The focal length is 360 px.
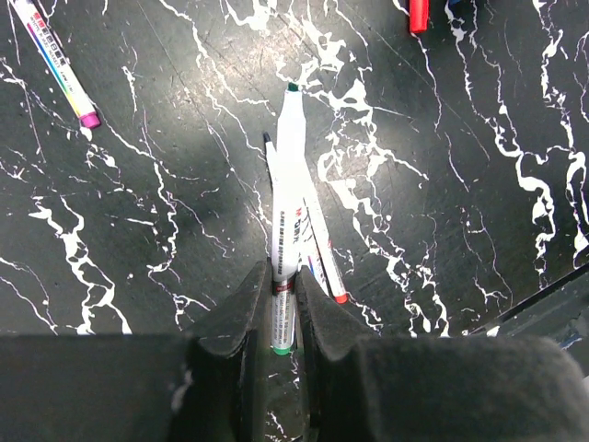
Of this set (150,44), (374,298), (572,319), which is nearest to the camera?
(150,44)

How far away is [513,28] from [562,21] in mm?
42

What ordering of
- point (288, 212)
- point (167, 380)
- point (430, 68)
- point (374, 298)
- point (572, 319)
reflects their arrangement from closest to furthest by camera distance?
point (167, 380)
point (288, 212)
point (430, 68)
point (374, 298)
point (572, 319)

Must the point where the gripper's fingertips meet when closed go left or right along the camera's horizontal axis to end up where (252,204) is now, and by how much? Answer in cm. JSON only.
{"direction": "left", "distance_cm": 2.4}

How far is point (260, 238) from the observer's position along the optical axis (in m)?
0.27

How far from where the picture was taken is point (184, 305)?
0.27 metres

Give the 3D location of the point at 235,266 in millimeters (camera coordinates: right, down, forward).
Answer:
(-40, 32, 271)

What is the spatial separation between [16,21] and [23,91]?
38mm

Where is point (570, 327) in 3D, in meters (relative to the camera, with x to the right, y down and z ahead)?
(0.280, 0.103, 0.354)

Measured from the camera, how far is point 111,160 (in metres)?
0.24

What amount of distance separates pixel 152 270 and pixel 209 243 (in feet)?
0.15

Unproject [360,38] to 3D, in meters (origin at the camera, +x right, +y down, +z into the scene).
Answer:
(0.050, -0.127, 0.246)

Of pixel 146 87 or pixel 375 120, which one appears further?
pixel 375 120

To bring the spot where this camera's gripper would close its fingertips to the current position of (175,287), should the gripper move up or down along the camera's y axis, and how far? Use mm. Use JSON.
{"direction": "down", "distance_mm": 29}

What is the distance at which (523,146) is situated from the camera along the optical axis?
0.29m

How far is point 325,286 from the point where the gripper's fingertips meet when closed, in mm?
139

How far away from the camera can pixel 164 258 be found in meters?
0.26

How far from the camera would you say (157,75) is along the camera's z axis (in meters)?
0.23

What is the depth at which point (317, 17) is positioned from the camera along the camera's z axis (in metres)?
0.24

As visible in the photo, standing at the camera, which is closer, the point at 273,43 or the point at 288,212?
the point at 288,212

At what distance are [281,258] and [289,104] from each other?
2.25 inches

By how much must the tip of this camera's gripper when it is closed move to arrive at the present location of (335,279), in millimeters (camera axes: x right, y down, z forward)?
(38, 24, 130)

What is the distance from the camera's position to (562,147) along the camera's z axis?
0.980 feet

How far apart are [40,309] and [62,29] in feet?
0.61

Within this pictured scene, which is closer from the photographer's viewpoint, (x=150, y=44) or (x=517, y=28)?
(x=150, y=44)

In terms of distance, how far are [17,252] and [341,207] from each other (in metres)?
0.23

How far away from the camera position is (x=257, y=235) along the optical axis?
0.27 metres
